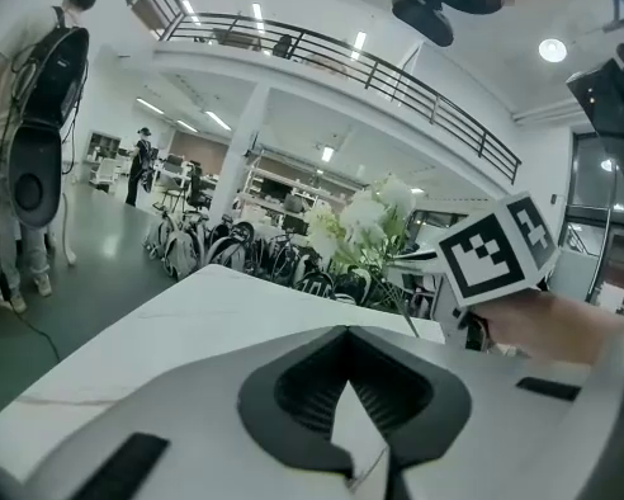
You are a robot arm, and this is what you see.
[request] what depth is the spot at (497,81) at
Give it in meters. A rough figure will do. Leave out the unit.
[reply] 1.9
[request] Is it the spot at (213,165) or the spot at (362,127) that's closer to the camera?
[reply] spot at (362,127)
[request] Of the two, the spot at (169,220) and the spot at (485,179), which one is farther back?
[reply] spot at (485,179)
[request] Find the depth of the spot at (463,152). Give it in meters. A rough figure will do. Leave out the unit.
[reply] 2.3
